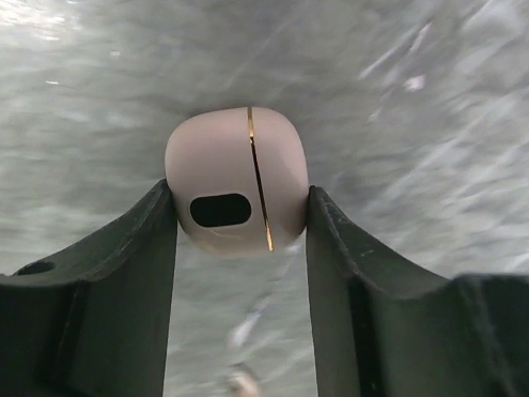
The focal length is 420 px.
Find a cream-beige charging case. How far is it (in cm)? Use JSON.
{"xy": [235, 162], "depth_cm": 12.9}
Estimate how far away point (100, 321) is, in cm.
6.8
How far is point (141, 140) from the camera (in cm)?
14.0
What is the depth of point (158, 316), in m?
0.107
